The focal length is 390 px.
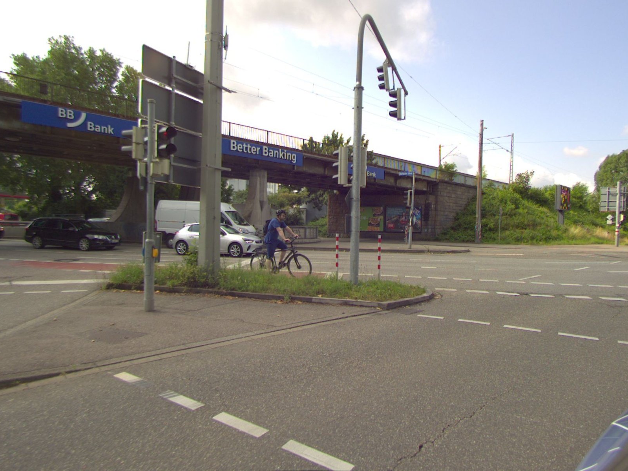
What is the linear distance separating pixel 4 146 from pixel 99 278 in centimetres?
2132

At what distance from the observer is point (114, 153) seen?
649 cm

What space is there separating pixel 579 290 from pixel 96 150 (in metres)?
10.8

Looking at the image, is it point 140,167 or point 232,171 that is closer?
point 140,167

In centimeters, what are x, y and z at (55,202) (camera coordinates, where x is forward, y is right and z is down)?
(5168, -3436, -427)

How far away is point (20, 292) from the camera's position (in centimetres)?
844

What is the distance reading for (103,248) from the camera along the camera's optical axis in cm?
2017

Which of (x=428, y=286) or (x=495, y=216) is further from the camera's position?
(x=495, y=216)

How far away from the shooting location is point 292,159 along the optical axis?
27.0 metres

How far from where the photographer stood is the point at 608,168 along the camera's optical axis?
5345 centimetres

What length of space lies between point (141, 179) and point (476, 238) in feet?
123

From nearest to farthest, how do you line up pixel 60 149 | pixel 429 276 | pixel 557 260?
pixel 429 276 < pixel 557 260 < pixel 60 149

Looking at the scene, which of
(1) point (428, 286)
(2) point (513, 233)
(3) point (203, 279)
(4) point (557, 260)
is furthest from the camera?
(2) point (513, 233)

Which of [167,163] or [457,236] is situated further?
[457,236]

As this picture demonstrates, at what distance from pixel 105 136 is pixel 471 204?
1704 inches

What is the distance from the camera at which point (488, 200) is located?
4410cm

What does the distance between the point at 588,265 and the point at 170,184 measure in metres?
15.9

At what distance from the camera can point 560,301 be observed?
316 inches

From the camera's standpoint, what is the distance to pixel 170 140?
854 cm

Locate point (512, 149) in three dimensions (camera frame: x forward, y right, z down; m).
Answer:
(52.92, 26.95, -11.20)

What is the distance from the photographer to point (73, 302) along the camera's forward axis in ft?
24.6

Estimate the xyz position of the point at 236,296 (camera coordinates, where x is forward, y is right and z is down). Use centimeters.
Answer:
(775, -153, 118)

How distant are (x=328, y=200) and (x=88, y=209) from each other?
113 ft
